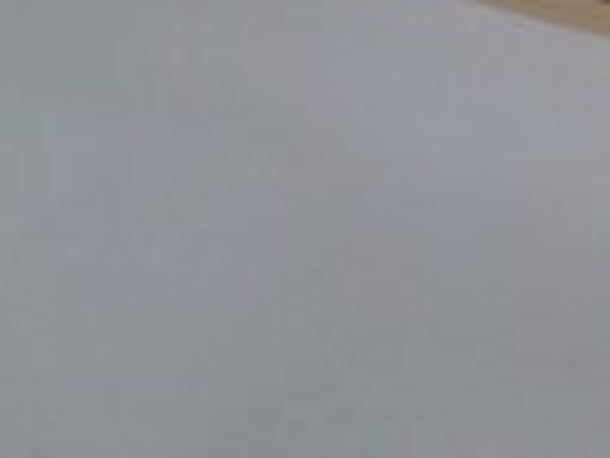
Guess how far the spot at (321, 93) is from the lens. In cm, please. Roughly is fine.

35 centimeters

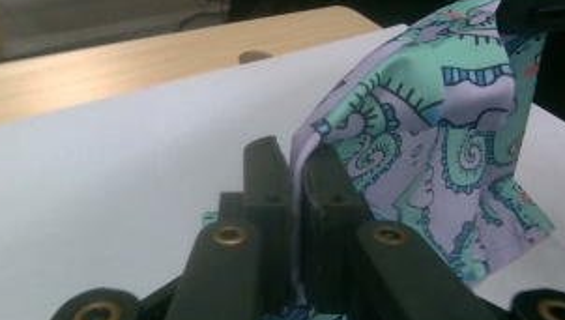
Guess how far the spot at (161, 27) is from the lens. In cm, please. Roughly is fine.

169 centimeters

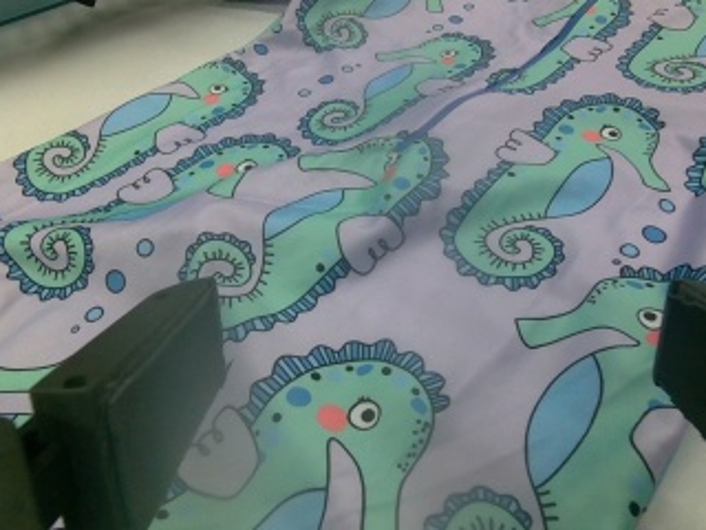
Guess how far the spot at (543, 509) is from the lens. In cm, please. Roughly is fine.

11 centimeters

